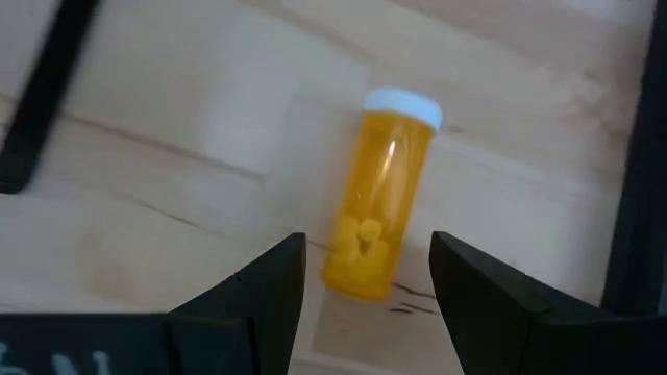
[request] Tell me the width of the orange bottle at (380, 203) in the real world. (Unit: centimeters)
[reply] 2.2 centimeters
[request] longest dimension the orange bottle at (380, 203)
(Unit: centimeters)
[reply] 6.8 centimeters
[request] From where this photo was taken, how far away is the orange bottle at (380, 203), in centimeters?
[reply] 10.9 centimeters
